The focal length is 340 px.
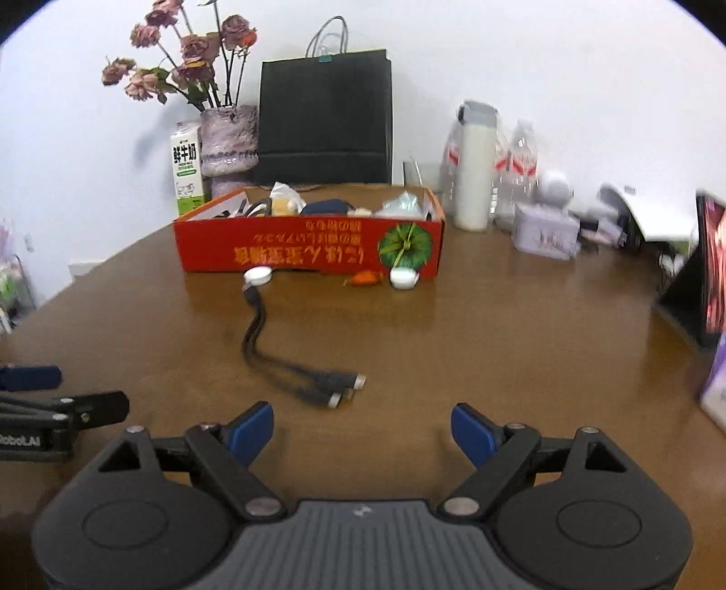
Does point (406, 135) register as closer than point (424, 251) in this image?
No

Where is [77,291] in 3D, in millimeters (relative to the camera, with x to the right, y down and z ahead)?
(-430, -54, 365)

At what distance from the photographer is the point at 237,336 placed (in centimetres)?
27.3

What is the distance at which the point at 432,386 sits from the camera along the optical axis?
0.225 meters

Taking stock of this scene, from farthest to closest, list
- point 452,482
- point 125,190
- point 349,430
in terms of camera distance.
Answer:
point 125,190
point 349,430
point 452,482

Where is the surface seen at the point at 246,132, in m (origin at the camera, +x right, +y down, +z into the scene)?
(-0.235, -0.385, 0.557)

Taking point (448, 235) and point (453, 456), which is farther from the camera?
point (448, 235)

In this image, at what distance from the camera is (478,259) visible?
432 millimetres

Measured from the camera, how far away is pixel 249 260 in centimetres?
37.3

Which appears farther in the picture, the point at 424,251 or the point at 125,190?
the point at 125,190

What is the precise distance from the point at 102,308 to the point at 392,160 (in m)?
0.589

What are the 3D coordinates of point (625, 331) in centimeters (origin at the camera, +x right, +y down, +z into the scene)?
(28.0, 0.5, 28.5)

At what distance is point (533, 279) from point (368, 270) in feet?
0.685

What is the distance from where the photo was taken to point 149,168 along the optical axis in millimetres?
705

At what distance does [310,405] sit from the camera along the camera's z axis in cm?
21.0

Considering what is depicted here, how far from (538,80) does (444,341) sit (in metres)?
0.621

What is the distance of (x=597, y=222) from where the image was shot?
0.570 metres

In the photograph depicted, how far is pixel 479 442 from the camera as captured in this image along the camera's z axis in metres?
0.103

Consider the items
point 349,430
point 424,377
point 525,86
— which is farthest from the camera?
point 525,86

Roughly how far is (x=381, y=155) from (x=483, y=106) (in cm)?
19.8

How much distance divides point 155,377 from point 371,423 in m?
0.169

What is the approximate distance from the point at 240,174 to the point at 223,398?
0.551m

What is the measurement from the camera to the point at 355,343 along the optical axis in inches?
10.50
